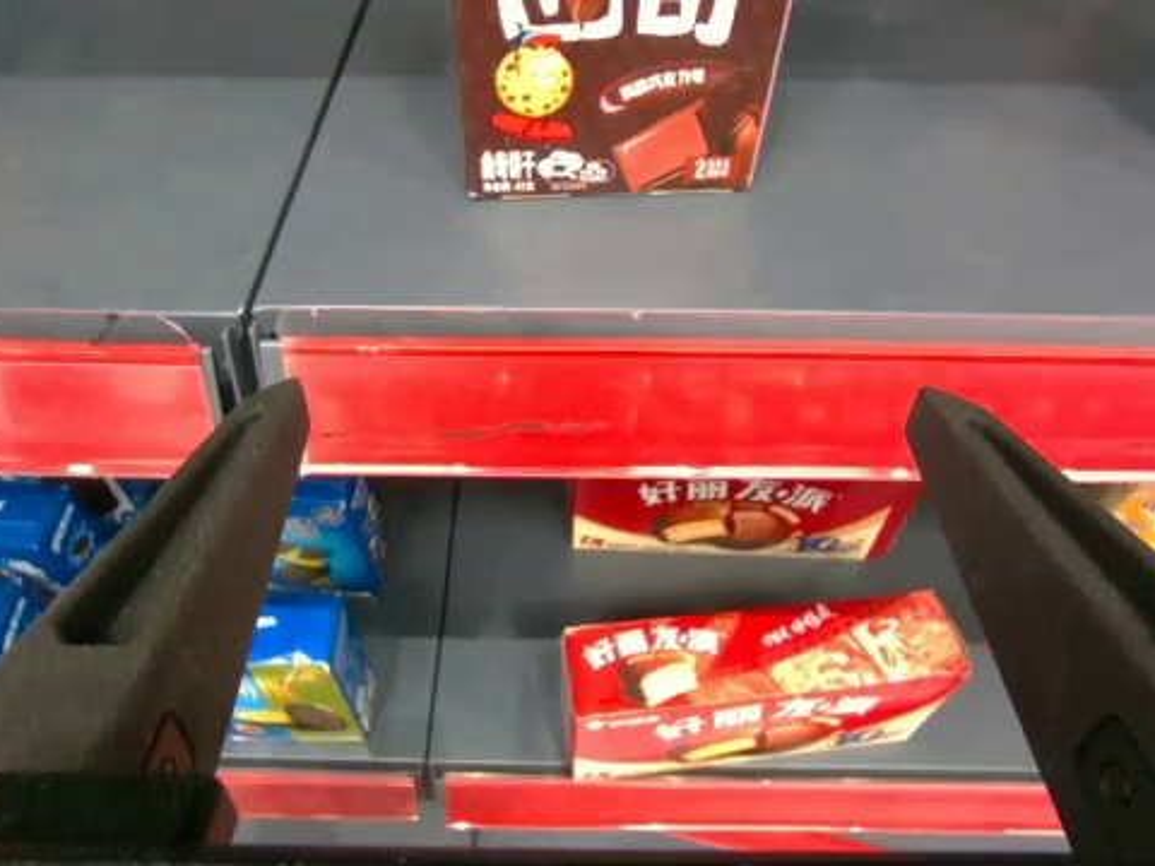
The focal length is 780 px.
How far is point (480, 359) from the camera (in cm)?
21.2
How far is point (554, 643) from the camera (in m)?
0.550
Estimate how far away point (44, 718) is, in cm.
6.7
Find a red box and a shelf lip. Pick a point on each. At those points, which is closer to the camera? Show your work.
Red box: pixel (783, 681), depth: about 43.8 cm
Shelf lip: pixel (494, 802), depth: about 51.6 cm
Compare the depths: 43.8 < 51.6
Closer to the camera: red box
